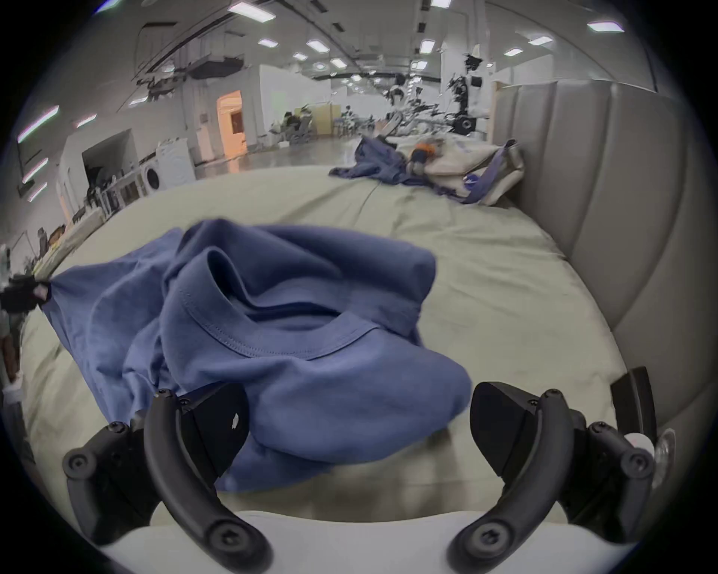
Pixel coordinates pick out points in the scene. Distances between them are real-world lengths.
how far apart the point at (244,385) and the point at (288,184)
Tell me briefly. About 20.9 in apart.
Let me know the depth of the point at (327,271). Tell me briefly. 4.9 in, roughly.
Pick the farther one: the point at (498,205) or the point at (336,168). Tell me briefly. The point at (336,168) sits farther back.
